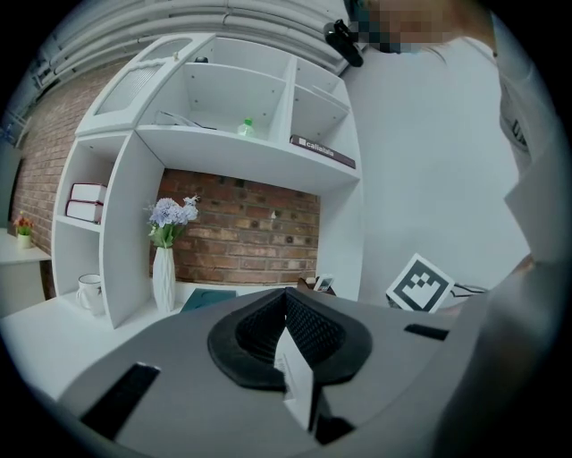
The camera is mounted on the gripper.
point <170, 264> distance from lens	33.4 centimeters
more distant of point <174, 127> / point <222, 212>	point <222, 212>
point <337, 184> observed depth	49.7 centimeters
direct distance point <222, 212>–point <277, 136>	37.3 centimeters
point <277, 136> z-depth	35.4 centimeters
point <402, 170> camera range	29.5 centimeters
